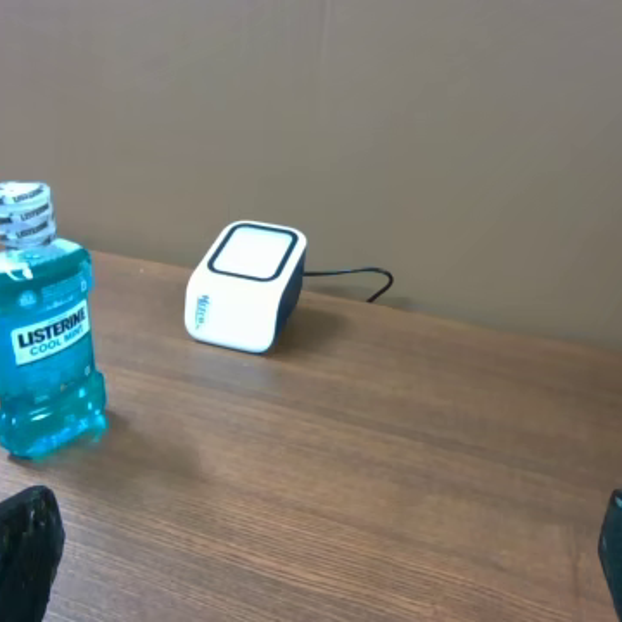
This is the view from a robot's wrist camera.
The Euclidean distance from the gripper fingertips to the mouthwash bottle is 0.292 m.
